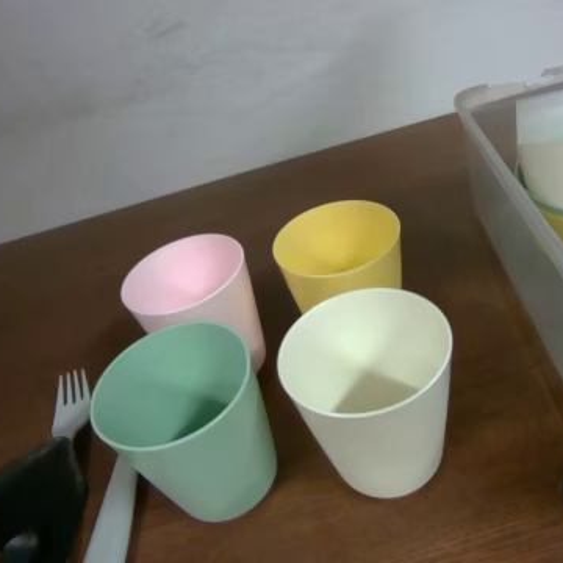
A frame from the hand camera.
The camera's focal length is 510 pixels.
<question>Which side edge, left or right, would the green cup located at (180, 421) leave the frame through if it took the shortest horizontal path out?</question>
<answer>left</answer>
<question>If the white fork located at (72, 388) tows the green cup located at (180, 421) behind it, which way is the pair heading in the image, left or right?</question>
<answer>left</answer>
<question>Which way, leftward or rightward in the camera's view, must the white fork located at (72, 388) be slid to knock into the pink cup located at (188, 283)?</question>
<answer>rightward</answer>
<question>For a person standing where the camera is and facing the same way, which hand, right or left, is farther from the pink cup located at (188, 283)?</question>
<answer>right</answer>
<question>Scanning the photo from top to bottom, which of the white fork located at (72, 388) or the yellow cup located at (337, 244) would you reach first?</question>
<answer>the yellow cup</answer>
